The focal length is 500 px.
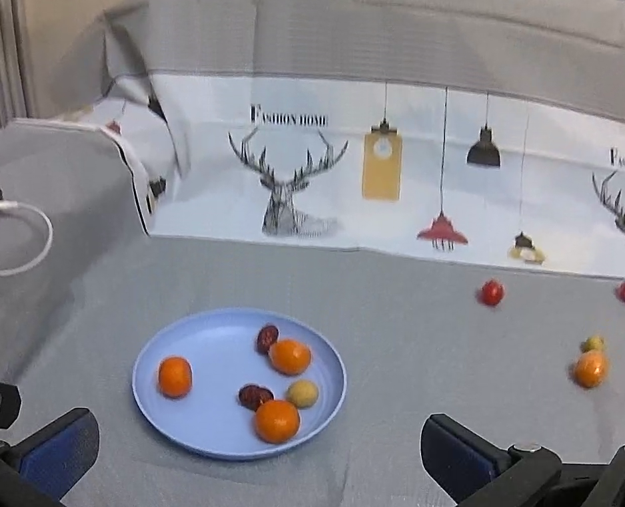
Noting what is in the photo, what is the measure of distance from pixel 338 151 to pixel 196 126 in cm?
22.9

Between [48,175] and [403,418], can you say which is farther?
[48,175]

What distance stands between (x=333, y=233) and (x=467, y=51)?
0.369 m

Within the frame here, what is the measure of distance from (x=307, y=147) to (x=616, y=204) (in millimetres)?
534

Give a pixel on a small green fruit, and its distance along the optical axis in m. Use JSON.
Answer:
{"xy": [594, 344], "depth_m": 0.517}

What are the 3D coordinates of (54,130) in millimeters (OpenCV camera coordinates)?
(-349, -177, 608)

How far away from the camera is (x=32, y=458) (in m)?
0.084

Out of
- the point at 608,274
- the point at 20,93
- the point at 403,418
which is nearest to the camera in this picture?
the point at 403,418

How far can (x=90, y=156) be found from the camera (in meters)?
0.592

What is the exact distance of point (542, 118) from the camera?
731 millimetres

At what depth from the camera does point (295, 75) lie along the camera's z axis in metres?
0.770

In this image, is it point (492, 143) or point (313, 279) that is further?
point (492, 143)

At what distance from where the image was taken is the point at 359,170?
78.1 cm

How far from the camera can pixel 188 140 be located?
2.520 feet

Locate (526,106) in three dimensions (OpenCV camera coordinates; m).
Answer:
(0.347, -0.240, 0.731)

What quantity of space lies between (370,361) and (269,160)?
0.411 m

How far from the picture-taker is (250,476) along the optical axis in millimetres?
366

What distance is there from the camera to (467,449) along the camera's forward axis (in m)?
0.103
